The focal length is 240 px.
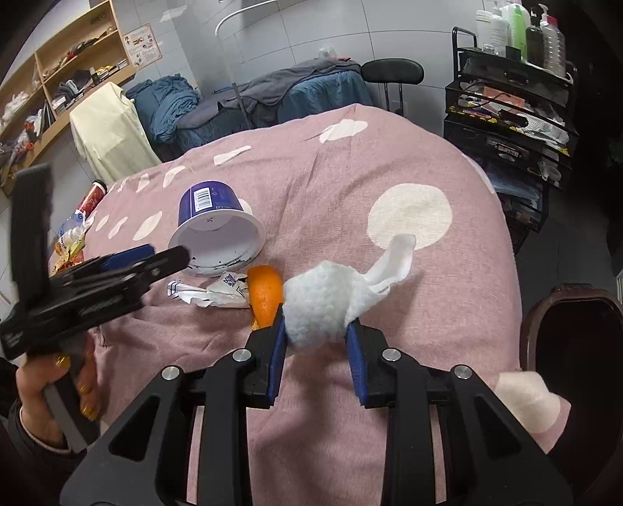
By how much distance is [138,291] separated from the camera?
11.0 cm

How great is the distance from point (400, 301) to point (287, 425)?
3.88 inches

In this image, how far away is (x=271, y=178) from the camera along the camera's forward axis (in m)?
0.266

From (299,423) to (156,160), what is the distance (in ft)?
5.554

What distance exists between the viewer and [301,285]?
107 mm

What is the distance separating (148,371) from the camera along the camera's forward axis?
137 millimetres

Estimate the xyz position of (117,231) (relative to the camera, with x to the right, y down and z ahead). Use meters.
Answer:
(-0.449, -0.047, 0.403)

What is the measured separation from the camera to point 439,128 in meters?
0.975

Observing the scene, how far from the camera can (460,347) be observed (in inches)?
4.02

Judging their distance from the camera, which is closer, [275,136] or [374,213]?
[374,213]

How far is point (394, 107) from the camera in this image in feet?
3.335

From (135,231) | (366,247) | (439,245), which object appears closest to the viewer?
(439,245)

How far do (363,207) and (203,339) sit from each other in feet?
0.602

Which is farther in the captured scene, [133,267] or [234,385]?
[133,267]

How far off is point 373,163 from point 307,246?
0.103 m

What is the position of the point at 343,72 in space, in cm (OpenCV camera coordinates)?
(12.0, -79.0, 83.9)

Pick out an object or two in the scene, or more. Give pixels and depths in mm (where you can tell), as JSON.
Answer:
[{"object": "cup", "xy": [214, 230]}, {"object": "dark brown-rimmed bin", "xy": [576, 343]}, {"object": "peel", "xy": [264, 292], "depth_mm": 197}, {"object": "paper", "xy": [210, 292], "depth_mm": 188}, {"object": "white tissue wad", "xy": [327, 304], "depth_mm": 102}, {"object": "black wire cart", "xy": [506, 116]}]

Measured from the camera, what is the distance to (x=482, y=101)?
370mm
